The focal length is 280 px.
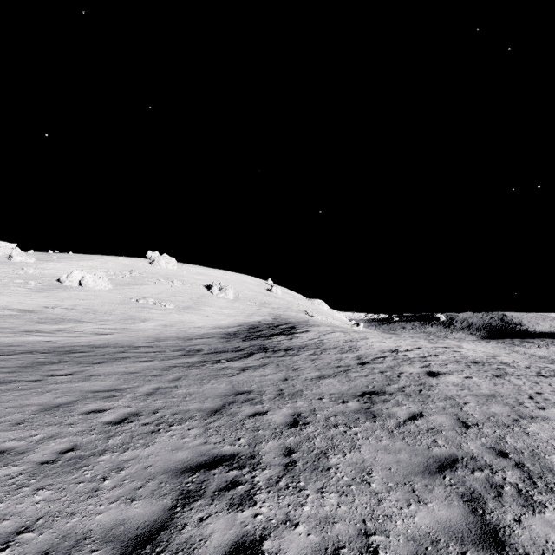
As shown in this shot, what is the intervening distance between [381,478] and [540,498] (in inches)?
88.3

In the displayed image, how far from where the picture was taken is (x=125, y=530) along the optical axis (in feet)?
11.0

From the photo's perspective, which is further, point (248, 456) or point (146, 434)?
point (146, 434)

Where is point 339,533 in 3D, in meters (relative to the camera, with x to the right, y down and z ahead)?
(0.76, 3.12, 3.38)

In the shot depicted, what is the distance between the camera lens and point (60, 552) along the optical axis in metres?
3.02

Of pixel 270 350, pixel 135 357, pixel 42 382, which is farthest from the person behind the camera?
pixel 270 350

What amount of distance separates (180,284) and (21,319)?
115ft

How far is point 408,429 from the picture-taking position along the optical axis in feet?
20.9

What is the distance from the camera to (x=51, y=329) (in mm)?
24469

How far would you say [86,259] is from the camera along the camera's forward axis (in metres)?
63.3

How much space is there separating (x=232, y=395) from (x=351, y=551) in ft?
20.0

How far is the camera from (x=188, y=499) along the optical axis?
3.91m

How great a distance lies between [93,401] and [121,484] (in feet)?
14.7

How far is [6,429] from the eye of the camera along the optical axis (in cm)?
582

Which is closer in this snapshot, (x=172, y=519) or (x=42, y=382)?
(x=172, y=519)

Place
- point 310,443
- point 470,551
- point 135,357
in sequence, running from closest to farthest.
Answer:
1. point 470,551
2. point 310,443
3. point 135,357

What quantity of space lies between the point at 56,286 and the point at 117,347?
109ft

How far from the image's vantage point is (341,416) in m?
7.12

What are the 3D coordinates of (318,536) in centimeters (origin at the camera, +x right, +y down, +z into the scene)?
(49, 311, 333)

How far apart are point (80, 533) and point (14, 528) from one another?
2.73ft

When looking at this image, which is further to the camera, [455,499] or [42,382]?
[42,382]

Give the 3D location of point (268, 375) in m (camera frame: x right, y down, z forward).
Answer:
(-0.38, 4.02, 11.43)

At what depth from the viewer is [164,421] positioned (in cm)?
657
